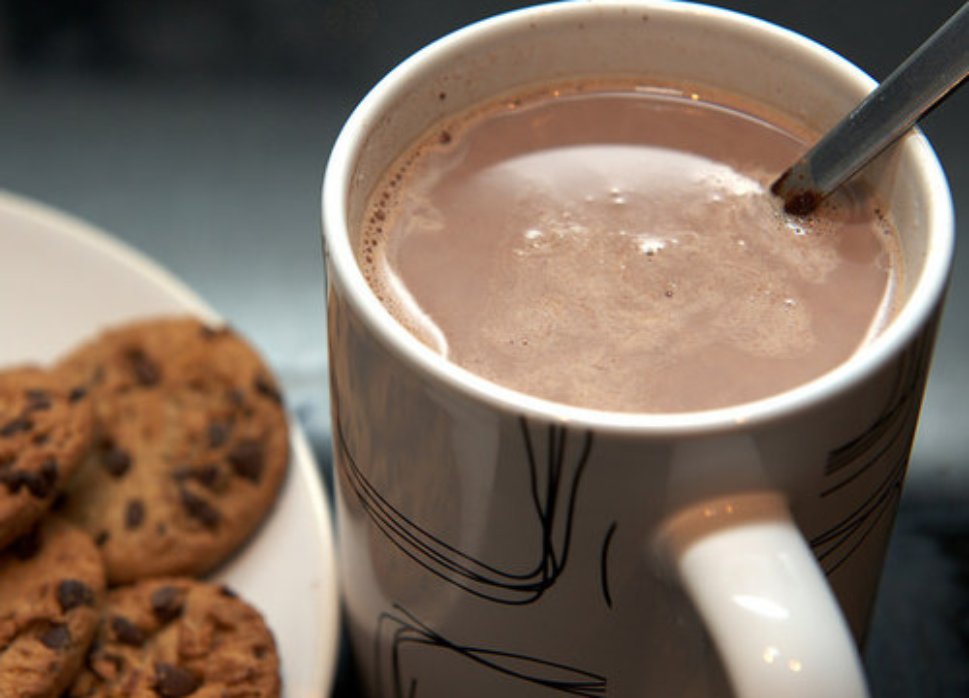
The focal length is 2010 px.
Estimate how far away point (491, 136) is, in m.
0.313
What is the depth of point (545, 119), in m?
0.316
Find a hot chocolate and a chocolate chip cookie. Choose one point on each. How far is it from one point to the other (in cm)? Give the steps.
Hot chocolate: pixel (625, 253), depth ≈ 29.1 cm
Chocolate chip cookie: pixel (175, 446), depth ≈ 36.5 cm
Difference in the image plane ≈ 8.3 cm
Depth difference = 36.5 − 29.1 = 7.4 cm
Straight-line distance = √(difference in the image plane² + depth difference²) = √(8.3² + 7.4²) = 11.1 cm
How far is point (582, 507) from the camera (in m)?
0.262
